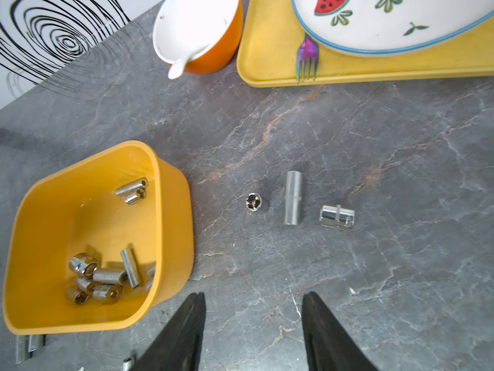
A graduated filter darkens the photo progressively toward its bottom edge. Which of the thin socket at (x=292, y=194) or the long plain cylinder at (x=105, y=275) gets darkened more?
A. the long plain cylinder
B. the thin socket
A. the long plain cylinder
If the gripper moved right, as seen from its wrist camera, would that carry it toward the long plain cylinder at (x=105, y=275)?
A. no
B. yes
A. no
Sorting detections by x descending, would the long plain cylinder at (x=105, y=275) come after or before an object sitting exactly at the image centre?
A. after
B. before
A. after
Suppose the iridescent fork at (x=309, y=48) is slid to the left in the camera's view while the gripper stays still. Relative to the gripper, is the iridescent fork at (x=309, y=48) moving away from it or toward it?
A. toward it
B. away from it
A. toward it
